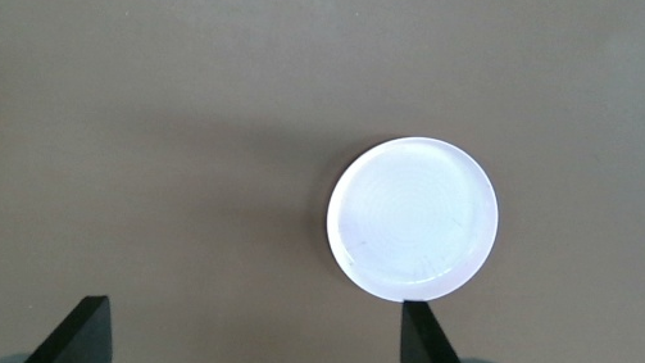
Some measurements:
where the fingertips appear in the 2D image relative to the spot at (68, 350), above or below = above
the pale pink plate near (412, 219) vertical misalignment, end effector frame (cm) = 8.3 down
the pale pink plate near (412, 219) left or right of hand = right
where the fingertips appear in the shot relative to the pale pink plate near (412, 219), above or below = below
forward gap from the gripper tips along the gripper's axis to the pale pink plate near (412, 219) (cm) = 37.8
